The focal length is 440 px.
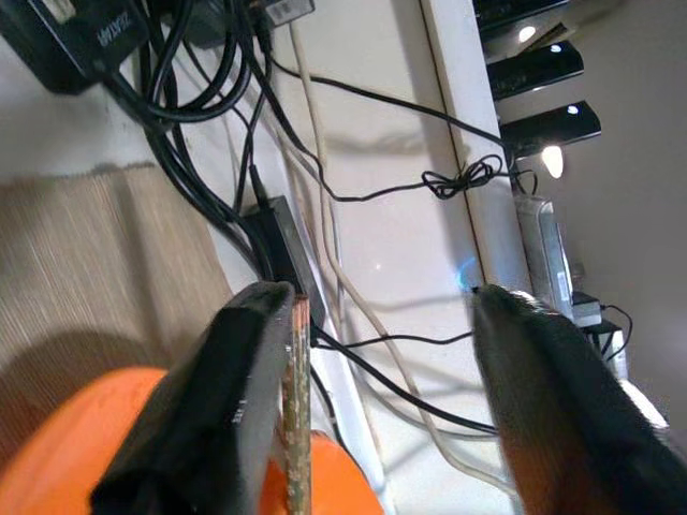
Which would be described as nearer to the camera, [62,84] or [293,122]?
[62,84]

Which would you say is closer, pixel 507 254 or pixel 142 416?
pixel 142 416

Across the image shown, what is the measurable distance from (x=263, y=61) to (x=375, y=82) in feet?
0.348

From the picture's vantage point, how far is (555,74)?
0.431m

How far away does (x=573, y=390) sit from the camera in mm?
62

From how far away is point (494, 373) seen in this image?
3.42 inches

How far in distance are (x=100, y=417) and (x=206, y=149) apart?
24.4cm

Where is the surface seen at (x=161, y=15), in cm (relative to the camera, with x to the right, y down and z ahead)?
(-11.0, -15.2, 25.5)

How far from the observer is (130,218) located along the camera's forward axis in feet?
0.704

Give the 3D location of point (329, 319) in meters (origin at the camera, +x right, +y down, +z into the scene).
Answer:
(-0.018, 0.056, 0.458)

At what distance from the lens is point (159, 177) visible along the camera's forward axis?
250 millimetres

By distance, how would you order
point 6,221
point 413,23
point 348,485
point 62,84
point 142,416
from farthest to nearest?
point 413,23
point 348,485
point 62,84
point 6,221
point 142,416

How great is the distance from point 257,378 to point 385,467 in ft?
1.714

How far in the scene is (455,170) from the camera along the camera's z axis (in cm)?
43.5

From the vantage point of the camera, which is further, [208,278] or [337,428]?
[337,428]

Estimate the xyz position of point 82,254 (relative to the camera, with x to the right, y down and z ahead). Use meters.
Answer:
(-0.109, -0.005, 0.177)

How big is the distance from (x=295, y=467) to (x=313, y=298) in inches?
10.94

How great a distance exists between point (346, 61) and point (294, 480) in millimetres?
369

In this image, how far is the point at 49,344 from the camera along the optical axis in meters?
0.150

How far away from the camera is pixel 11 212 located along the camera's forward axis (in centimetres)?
15.1

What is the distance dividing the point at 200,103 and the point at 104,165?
2.88 inches

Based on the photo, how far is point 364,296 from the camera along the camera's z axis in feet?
1.534

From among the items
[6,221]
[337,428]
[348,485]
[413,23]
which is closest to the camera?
[6,221]
